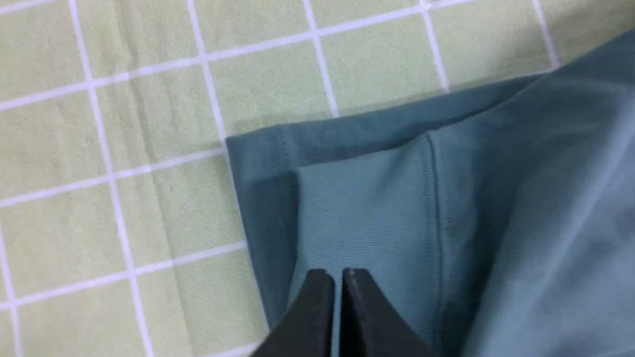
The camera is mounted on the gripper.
the spot at pixel 219,76 observed depth: 7.8 inches
depth reading for the ribbed cuff at 367,209: 7.1 inches
estimated depth of the spot at pixel 23,8: 7.9 inches
d(the spot at pixel 23,8, the ribbed cuff at 367,209): 6.5 inches
the spot at pixel 132,111 distance to camera: 7.7 inches
the spot at pixel 198,266 camera distance: 7.4 inches
